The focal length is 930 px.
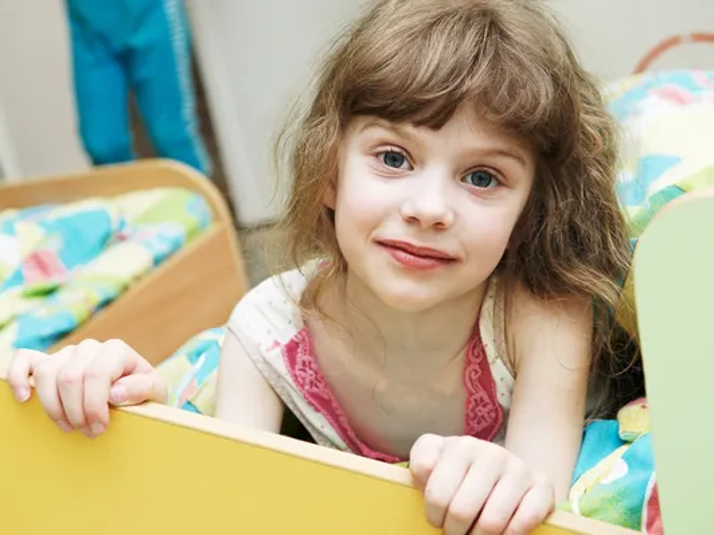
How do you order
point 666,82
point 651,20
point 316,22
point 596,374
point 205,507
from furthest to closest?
point 316,22 → point 651,20 → point 666,82 → point 596,374 → point 205,507

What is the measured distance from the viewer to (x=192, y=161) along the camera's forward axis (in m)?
2.42

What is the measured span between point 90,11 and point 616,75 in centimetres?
125

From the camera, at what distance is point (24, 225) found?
1.64 m

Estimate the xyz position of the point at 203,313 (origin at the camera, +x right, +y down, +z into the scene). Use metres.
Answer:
(-0.28, 0.08, 1.68)

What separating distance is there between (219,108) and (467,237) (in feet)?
6.43

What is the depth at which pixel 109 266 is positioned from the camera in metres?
1.51

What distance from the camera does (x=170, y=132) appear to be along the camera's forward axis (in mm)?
2376

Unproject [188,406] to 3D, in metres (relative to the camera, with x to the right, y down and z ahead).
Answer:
(-0.19, 0.15, 1.02)

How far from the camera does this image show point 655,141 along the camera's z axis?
1.14 metres

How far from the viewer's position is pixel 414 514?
565 millimetres

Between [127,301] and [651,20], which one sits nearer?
[127,301]

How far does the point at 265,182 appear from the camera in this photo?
268cm

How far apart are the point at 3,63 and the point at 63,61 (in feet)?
0.58

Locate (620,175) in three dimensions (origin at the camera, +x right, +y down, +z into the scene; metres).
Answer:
(0.31, -0.11, 1.09)

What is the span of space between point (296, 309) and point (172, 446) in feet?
1.09

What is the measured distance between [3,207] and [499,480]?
172 centimetres

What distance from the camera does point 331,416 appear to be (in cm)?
94

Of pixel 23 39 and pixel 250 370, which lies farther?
pixel 23 39

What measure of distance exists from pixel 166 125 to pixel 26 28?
661 millimetres

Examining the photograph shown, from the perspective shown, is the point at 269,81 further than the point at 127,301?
Yes

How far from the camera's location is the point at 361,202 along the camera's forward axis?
0.78 m

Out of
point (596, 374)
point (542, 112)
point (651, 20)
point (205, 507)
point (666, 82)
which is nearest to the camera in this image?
point (205, 507)
